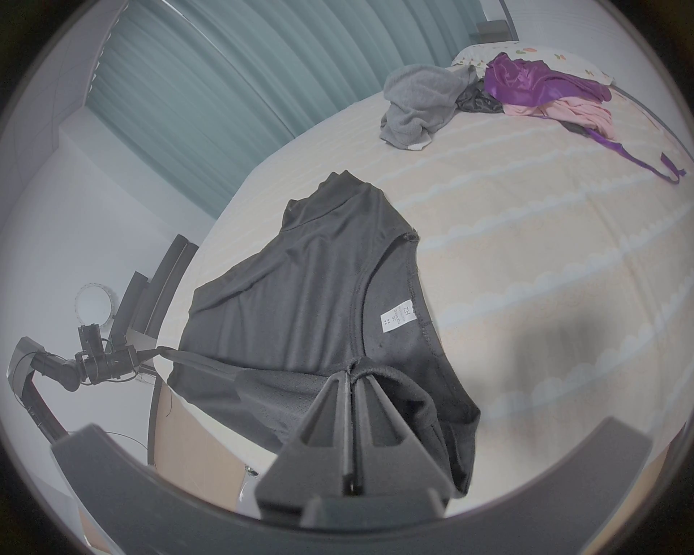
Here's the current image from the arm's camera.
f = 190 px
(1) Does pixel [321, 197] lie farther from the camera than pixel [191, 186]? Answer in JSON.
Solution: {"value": false}
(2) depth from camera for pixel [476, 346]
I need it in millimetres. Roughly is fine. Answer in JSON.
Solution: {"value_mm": 119}
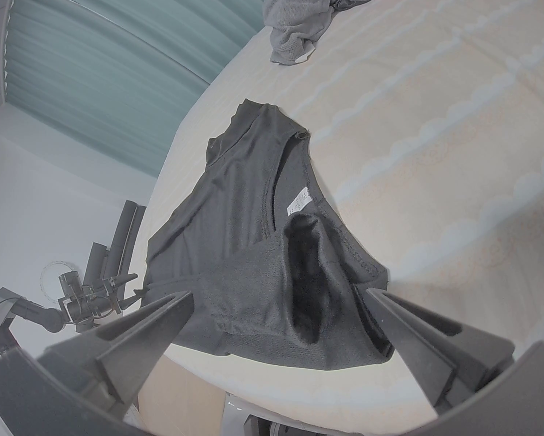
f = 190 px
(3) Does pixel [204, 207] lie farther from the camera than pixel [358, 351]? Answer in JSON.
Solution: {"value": true}
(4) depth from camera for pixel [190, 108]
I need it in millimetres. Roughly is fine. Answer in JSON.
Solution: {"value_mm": 1517}
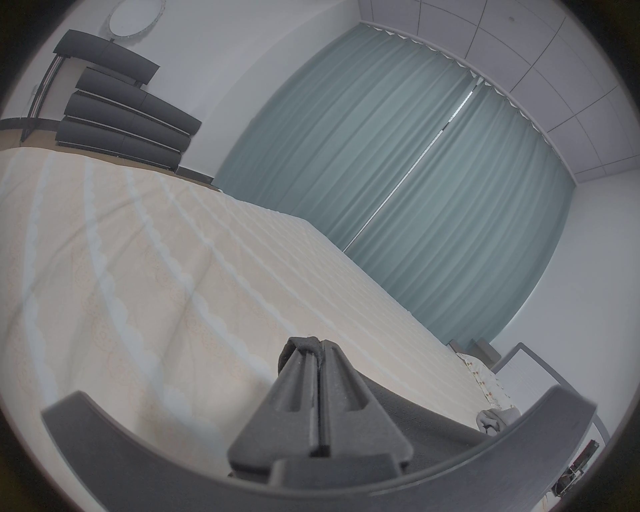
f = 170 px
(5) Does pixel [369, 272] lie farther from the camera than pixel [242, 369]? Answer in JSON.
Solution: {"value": true}
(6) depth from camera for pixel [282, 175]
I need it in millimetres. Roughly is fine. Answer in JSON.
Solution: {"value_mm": 1469}
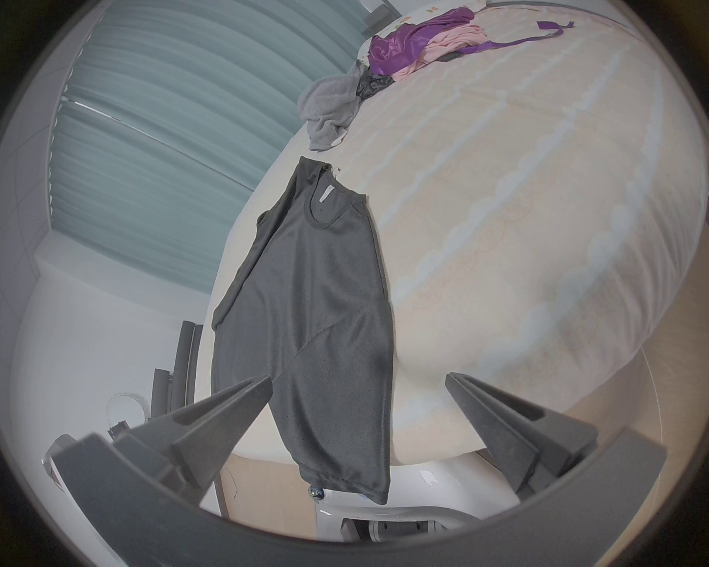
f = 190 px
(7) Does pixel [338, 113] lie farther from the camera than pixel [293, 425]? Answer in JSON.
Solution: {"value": true}
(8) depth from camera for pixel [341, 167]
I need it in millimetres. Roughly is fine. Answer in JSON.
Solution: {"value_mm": 293}
